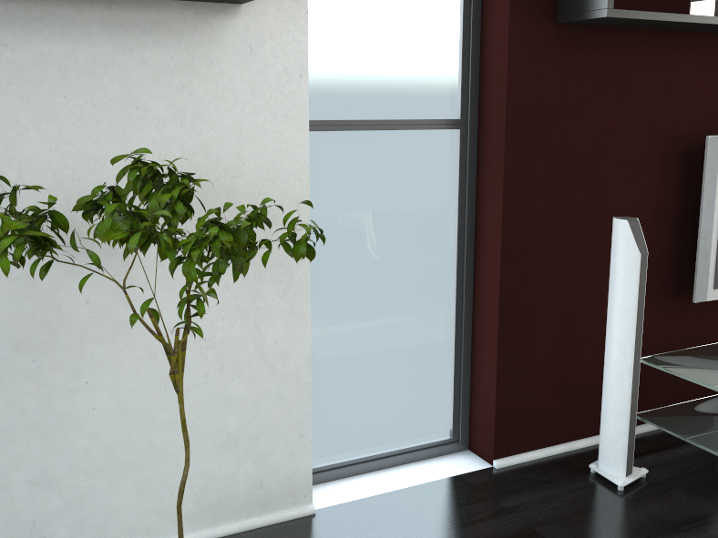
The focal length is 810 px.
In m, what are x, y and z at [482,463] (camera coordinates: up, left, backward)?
(-0.90, -0.57, -3.75)

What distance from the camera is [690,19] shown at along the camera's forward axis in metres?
3.35

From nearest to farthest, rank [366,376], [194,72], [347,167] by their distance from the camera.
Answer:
[194,72]
[347,167]
[366,376]

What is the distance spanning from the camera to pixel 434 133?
350 cm

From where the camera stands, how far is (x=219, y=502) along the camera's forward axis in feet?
10.3

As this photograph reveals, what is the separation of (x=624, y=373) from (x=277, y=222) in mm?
1636

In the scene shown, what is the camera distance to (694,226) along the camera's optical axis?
403 cm

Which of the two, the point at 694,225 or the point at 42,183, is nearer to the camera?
the point at 42,183

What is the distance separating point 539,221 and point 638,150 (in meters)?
0.64

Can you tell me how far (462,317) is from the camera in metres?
3.75

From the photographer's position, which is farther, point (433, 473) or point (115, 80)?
point (433, 473)

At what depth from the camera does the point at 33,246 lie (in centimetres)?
207

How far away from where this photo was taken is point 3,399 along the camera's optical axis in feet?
8.89

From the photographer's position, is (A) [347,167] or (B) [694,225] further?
(B) [694,225]

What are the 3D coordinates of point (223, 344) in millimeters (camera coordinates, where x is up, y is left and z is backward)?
(-281, 503, -3021)

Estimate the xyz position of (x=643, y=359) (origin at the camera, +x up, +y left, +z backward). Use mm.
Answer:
(-436, -1378, -3897)

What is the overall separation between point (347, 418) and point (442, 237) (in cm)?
91

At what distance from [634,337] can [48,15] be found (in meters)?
2.56

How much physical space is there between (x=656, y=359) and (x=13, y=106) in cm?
302

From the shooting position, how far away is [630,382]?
11.3 feet

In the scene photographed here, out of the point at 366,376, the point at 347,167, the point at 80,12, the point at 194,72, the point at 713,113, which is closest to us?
the point at 80,12

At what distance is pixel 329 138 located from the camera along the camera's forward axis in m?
3.29

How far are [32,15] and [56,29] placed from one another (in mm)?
77
